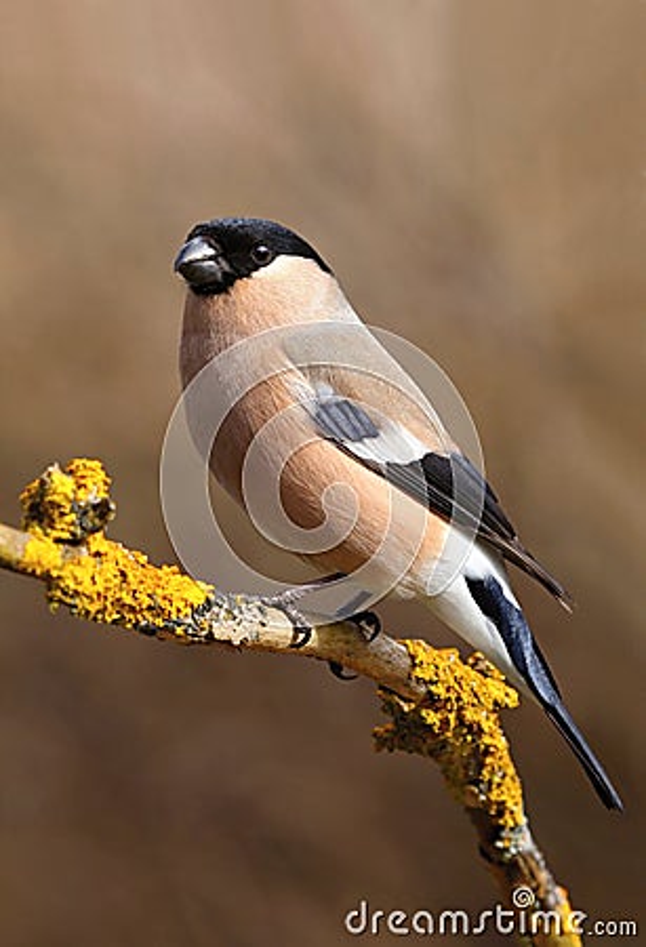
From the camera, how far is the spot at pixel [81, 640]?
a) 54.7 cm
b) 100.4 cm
a
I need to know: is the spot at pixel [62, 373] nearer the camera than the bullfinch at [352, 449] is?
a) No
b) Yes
a
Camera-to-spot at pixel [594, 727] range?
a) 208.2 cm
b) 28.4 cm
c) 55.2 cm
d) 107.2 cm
c
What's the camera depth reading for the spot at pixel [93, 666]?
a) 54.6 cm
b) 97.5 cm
a
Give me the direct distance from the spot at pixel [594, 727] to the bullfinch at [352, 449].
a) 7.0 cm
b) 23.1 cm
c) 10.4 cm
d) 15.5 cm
d
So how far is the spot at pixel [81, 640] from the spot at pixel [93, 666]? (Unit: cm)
0.7 cm
